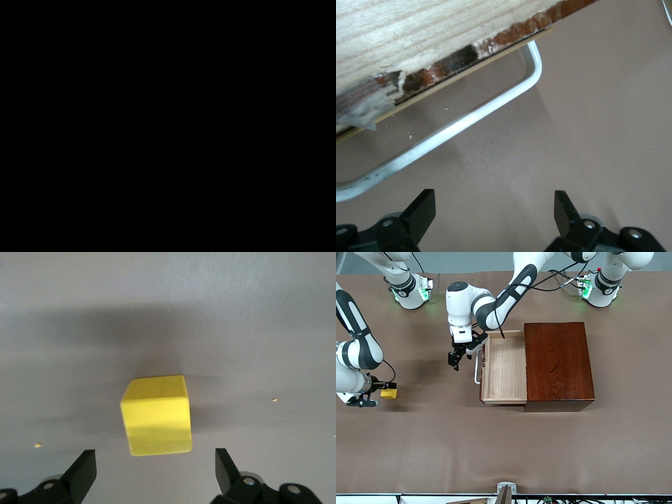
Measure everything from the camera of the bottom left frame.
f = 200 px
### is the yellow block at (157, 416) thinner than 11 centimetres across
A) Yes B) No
A)

